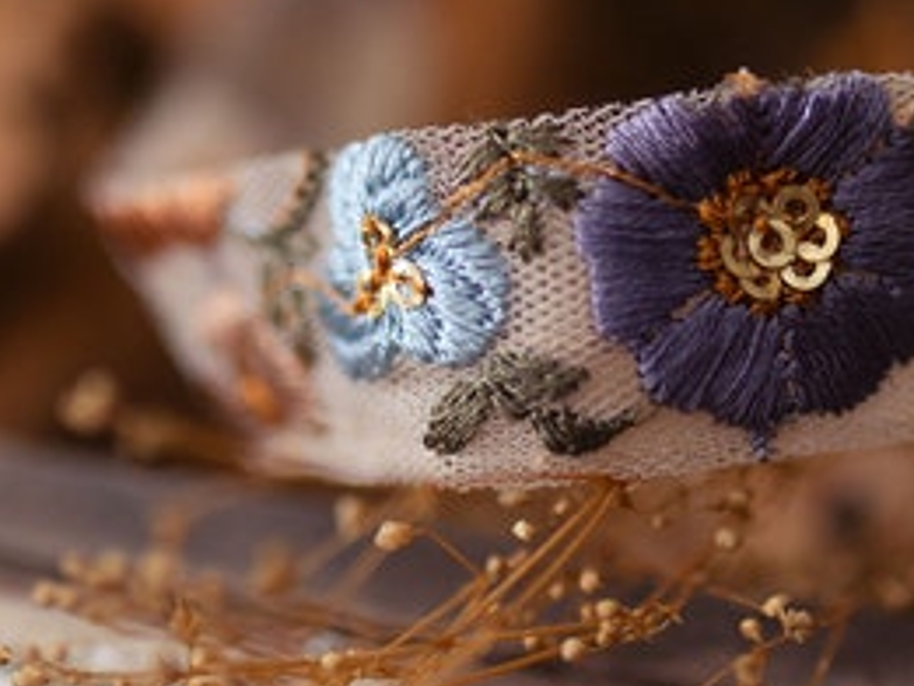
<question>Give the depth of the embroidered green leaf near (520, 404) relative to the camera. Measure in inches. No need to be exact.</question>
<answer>12</answer>
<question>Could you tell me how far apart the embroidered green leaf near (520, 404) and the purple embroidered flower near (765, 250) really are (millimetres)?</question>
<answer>26</answer>
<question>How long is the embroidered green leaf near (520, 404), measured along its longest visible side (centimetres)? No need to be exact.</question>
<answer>2</answer>
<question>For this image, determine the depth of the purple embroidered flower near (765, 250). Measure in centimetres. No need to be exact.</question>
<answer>30</answer>
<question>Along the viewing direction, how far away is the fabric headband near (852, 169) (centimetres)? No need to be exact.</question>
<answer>30</answer>
